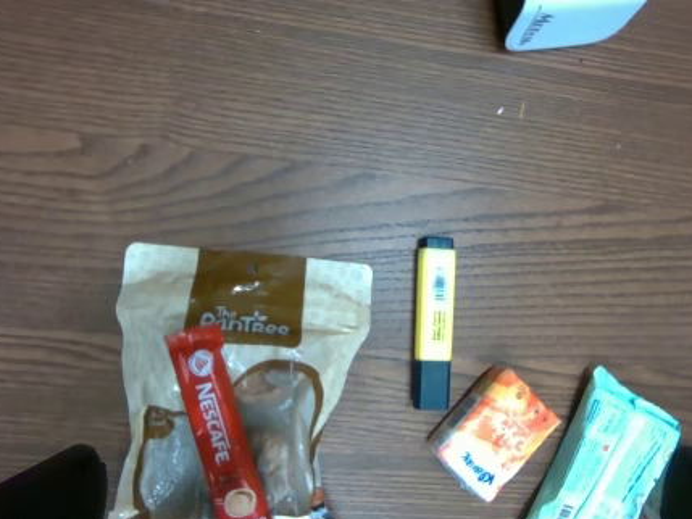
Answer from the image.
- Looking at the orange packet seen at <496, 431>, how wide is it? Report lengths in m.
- Around 0.076 metres across.
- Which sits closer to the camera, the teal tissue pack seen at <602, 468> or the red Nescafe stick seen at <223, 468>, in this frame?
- The red Nescafe stick sits closer.
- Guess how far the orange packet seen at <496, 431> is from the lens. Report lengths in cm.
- Depth: 34.5 centimetres.
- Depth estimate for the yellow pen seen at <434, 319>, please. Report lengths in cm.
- I'd estimate 35.0 centimetres.
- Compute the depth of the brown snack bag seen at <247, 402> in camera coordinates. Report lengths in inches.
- Approximately 12.5 inches.
